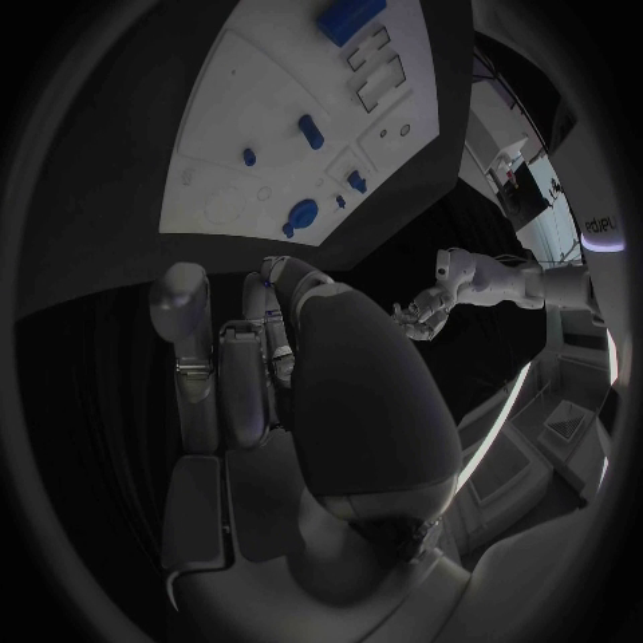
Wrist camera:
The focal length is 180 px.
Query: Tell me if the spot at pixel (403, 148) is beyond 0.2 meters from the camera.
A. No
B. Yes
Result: B
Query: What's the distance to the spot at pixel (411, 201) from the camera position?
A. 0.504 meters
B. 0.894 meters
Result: A
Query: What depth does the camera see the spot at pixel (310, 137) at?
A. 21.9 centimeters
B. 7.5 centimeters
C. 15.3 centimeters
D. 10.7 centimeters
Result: C
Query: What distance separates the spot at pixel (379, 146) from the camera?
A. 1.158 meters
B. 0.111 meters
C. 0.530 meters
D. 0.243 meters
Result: D
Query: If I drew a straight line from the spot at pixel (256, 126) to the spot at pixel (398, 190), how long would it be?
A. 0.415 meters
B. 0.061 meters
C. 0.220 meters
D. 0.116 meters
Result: A
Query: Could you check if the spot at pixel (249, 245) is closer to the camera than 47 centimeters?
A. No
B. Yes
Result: B
